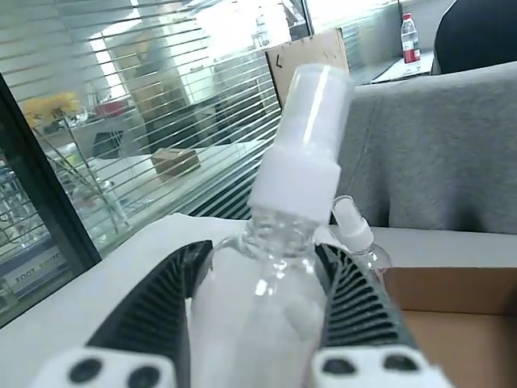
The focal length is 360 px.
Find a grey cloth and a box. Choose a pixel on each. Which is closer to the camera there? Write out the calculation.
Grey cloth: pixel (428, 158), depth ≈ 41.3 cm
Box: pixel (171, 162), depth ≈ 96.7 cm
Comparison: 41.3 < 96.7
Answer: grey cloth
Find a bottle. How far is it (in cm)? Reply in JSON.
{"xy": [259, 302], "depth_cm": 10.8}
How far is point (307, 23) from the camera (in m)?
1.381
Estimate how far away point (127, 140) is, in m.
0.874
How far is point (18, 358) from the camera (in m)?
0.479
